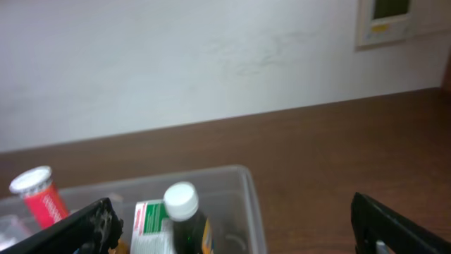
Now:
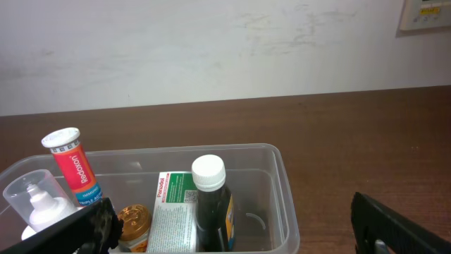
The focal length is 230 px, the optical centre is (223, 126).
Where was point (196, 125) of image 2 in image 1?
[175, 150]
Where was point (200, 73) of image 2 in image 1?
[177, 98]
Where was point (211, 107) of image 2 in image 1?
[190, 130]
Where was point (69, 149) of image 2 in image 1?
[40, 189]
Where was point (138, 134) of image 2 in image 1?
[117, 164]
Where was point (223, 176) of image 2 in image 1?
[195, 203]
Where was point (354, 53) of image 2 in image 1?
[320, 69]
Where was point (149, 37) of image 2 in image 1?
[124, 67]
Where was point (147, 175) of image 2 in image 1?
[124, 206]
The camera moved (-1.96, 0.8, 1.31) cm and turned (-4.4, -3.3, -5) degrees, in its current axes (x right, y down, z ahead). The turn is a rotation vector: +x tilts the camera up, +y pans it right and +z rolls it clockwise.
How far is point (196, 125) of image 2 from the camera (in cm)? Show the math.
In image 1: (175, 150)
Lens distortion: small
With the camera's turn undone = (175, 150) rotated by (4.4, 3.3, 5) degrees = (188, 128)
Disparity in x = 188 - 196 = -8 px, too small to triangulate
Estimated depth: about 52.7 cm
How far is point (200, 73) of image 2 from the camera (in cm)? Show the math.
In image 1: (177, 98)
Lens distortion: small
With the camera's turn undone = (177, 98) rotated by (4.4, 3.3, 5) degrees = (194, 77)
Disparity in x = 194 - 200 = -6 px, too small to triangulate
Estimated depth: about 61.8 cm
